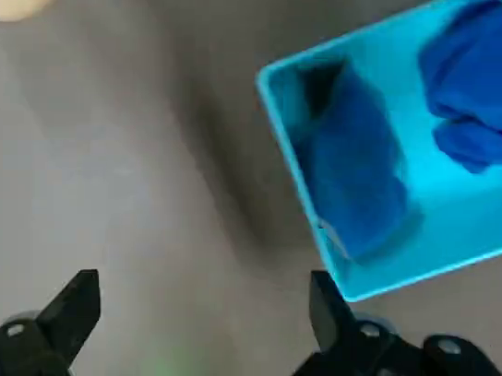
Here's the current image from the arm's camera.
* **left or right the box at (455, 220):** right
* **fingertips to the box at (455, 220) along approach axis (inches):** 9
